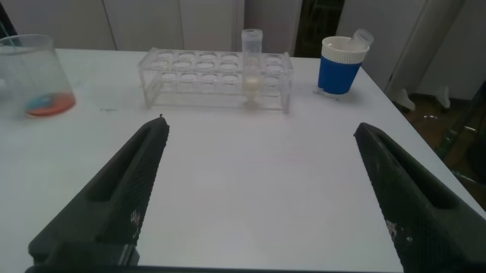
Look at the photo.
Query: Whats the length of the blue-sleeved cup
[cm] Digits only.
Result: 10.2
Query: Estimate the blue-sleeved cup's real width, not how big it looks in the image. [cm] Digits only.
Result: 6.3
